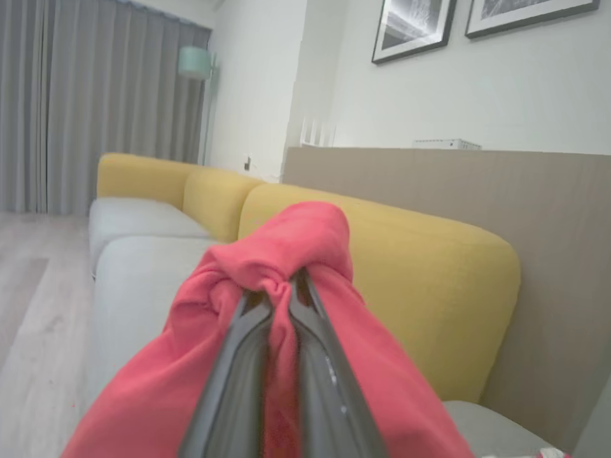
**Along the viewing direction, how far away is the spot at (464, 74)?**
approx. 130.0 cm

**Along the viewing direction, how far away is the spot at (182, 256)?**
approx. 111.0 cm

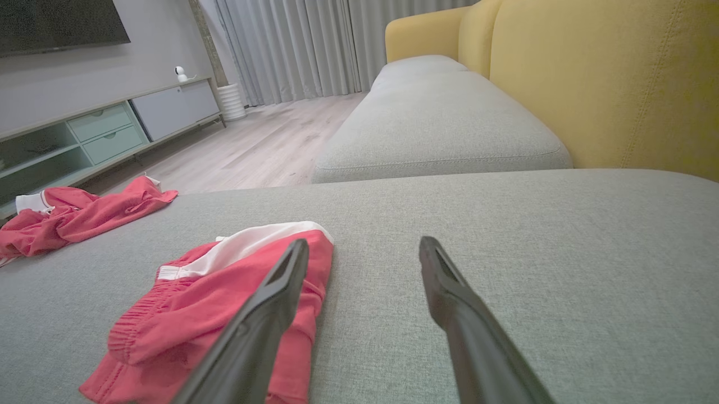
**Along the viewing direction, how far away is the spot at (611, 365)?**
approx. 15.7 cm

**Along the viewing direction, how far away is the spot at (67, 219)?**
approx. 40.9 cm

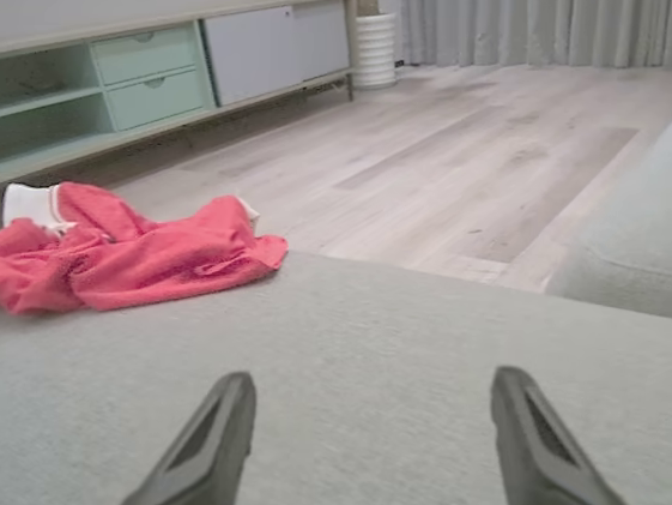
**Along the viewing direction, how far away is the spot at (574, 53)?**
approx. 349.1 cm

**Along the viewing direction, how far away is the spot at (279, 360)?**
approx. 35.0 cm

